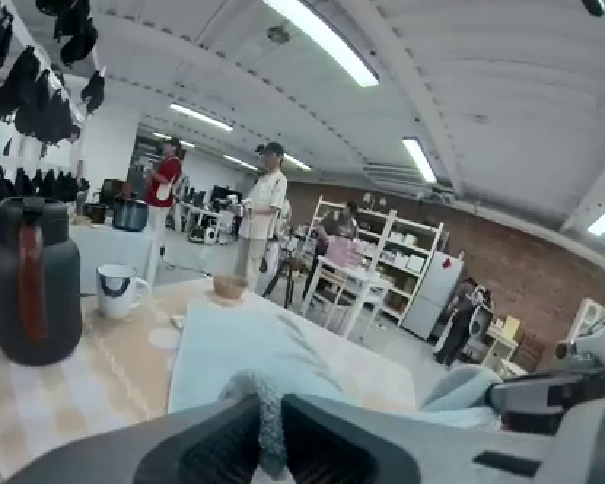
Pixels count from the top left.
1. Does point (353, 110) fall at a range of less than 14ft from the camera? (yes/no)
Yes.
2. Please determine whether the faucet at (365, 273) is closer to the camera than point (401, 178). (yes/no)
Not in view.
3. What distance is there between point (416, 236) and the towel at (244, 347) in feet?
About 14.5ft.
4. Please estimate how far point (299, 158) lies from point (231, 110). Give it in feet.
About 6.9ft.
